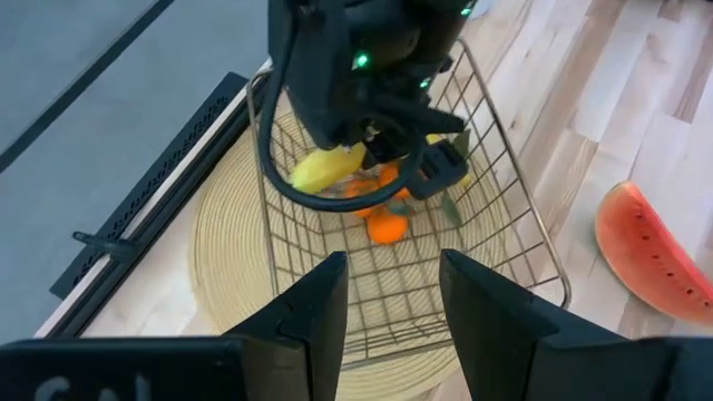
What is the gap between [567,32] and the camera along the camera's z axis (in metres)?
0.505

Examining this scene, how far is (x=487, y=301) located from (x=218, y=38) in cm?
186.4

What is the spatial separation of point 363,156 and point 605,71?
365mm

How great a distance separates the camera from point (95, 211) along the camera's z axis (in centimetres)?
137.0

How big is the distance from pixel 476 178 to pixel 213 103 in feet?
2.105

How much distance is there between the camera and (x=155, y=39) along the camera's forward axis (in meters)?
1.654

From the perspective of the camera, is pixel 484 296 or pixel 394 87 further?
pixel 394 87

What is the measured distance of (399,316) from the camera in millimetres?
384

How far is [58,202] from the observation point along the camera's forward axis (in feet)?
4.578

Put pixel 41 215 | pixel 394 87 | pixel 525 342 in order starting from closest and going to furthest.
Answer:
pixel 525 342 < pixel 394 87 < pixel 41 215

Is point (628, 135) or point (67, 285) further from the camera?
point (67, 285)

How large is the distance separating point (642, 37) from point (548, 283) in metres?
0.385

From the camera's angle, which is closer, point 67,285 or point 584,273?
point 584,273

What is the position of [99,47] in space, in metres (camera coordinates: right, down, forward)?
(-1.207, -0.727, 1.654)

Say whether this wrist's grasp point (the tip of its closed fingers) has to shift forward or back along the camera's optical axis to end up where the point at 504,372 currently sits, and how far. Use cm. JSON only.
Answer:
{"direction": "back", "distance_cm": 4.1}

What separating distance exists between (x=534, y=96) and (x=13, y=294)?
1.741 metres

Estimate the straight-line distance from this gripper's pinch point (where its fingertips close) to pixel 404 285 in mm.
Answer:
298

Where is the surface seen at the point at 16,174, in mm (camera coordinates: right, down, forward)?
(-1395, -121, 1449)

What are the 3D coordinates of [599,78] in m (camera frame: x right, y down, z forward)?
(0.320, -0.167, 0.476)

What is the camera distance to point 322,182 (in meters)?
0.380

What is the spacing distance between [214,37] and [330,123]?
1.693m

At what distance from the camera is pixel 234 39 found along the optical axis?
162.6 cm

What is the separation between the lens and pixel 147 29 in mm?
1678

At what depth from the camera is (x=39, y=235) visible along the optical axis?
1.353m

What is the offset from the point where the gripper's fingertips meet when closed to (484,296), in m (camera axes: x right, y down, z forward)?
(0.016, 0.000, -0.034)

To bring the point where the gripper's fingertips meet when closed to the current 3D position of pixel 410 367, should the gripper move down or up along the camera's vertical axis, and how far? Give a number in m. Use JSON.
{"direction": "down", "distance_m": 0.147}

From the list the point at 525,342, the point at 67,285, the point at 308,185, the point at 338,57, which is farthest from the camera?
the point at 67,285
